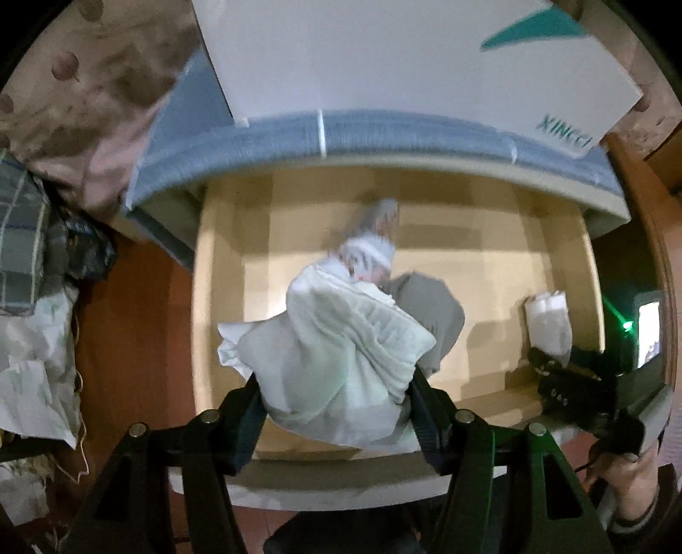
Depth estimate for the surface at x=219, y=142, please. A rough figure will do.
12cm.

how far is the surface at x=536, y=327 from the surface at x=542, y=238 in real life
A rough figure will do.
14cm.

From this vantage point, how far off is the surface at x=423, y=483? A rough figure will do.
13cm.

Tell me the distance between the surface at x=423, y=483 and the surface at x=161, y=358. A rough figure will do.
66cm.

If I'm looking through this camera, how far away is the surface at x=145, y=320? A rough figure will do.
57cm.

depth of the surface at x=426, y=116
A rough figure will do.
13cm.

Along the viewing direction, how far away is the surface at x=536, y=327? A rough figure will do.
23cm.

